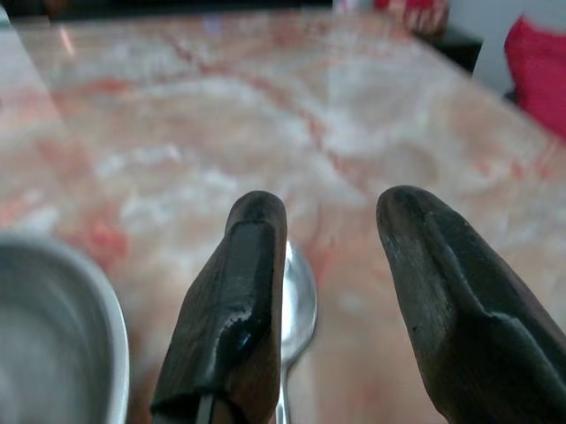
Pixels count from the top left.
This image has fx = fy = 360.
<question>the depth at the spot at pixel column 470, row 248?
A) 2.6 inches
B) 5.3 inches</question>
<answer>A)</answer>
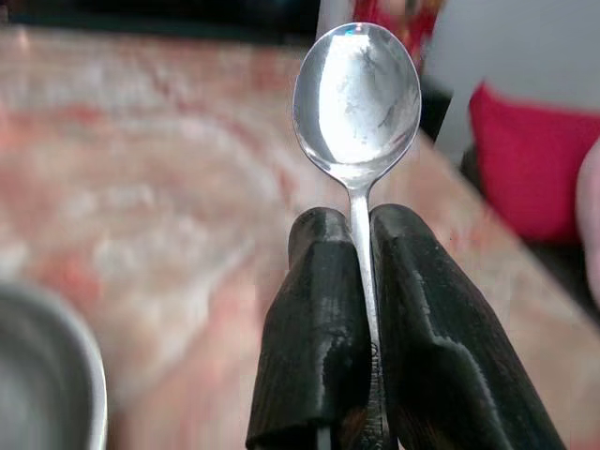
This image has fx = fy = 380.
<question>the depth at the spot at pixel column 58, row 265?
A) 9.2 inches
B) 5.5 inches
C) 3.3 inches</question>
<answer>A)</answer>
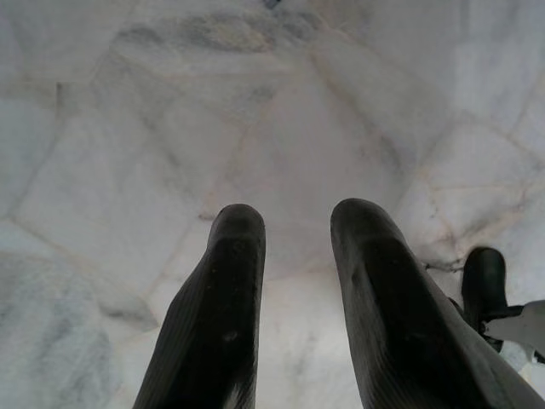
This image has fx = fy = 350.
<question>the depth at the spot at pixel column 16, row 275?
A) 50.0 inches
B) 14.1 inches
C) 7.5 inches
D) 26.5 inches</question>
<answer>D)</answer>
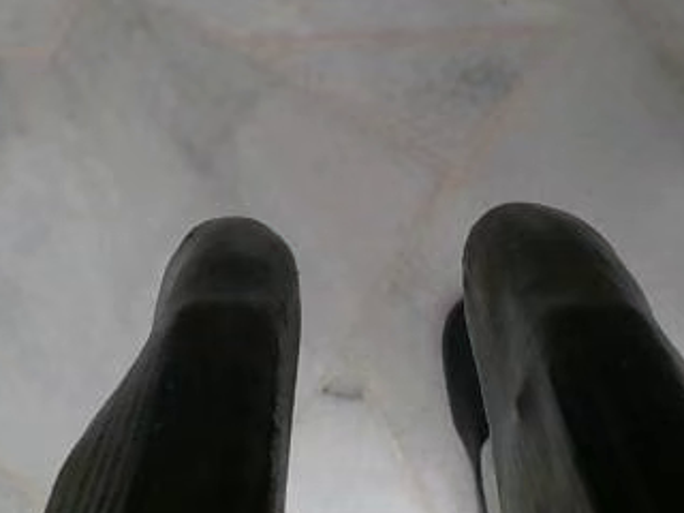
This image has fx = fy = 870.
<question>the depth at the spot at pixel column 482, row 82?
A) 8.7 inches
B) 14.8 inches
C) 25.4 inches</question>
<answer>C)</answer>
